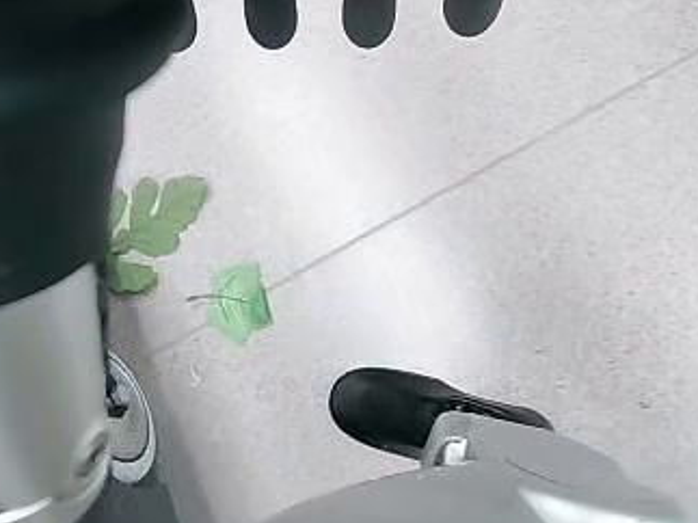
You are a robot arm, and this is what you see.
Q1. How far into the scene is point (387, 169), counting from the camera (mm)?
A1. 680 millimeters.

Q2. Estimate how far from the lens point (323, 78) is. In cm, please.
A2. 71.2 centimeters.

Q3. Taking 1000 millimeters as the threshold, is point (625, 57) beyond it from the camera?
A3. No.

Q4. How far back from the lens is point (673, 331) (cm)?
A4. 61.1 centimeters.

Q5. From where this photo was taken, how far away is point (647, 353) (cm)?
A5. 61.2 centimeters.

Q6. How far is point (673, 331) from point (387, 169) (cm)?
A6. 28.3 centimeters.

